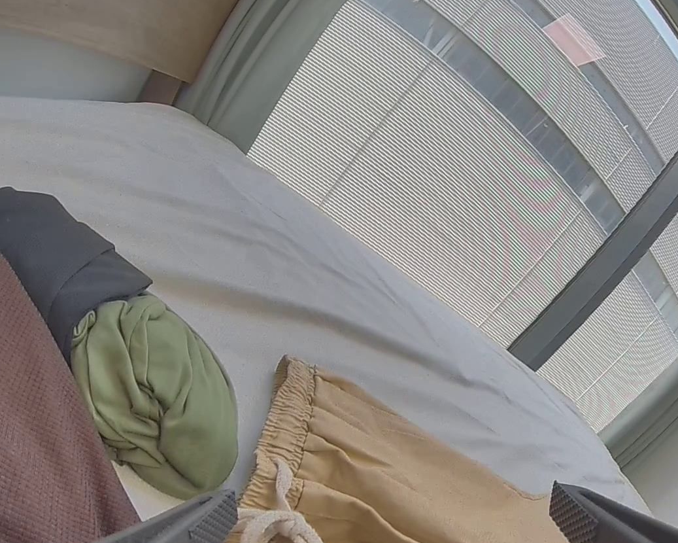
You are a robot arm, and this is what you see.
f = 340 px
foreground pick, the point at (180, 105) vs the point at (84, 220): the point at (84, 220)
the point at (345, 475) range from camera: 17.9 cm
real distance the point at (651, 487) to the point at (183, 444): 227.5 cm
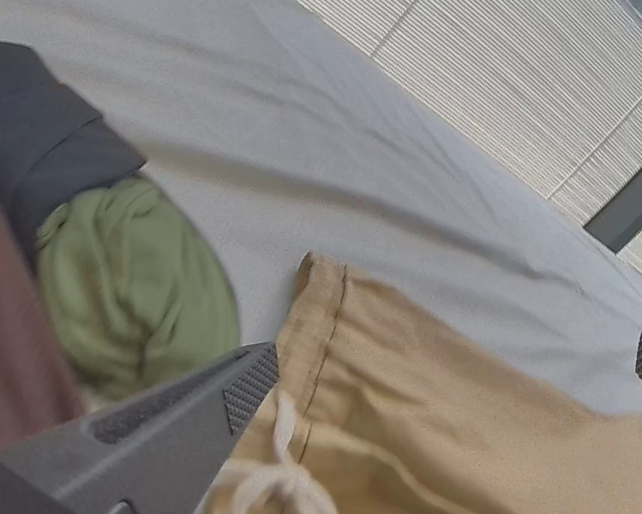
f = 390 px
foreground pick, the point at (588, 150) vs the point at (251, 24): the point at (251, 24)
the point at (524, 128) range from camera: 107.7 cm
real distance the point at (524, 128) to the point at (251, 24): 93.0 cm
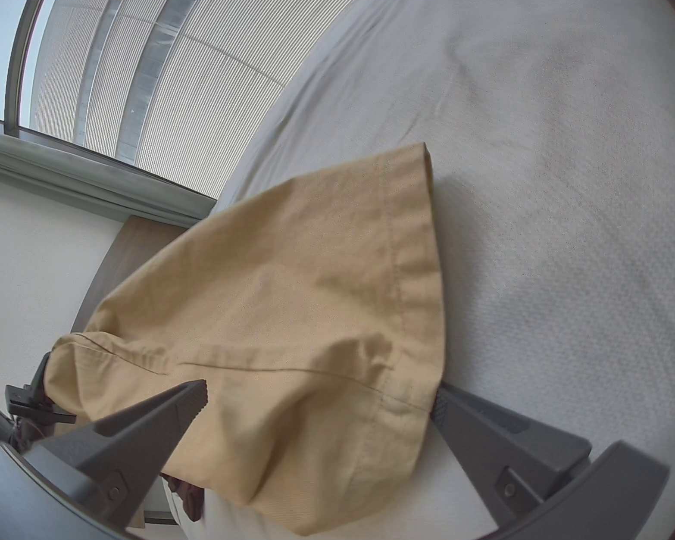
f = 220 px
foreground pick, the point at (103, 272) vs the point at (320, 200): the point at (320, 200)
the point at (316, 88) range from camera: 32.9 cm
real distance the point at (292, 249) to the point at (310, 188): 3.9 cm
